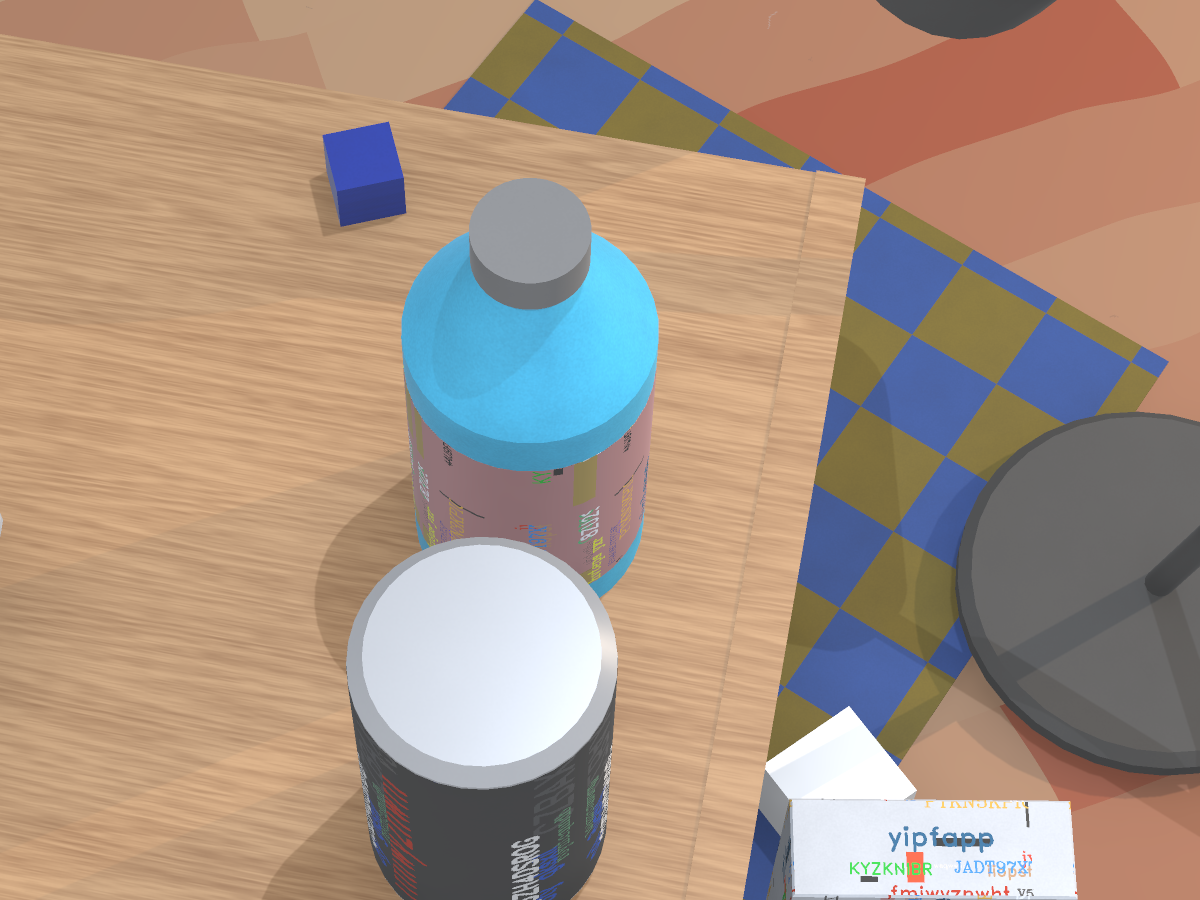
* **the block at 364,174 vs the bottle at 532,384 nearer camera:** The bottle.
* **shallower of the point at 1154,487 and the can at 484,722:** The can at 484,722.
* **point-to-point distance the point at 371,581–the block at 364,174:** 127 mm.
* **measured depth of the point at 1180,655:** 1190 mm.
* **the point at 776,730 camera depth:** 1191 mm.
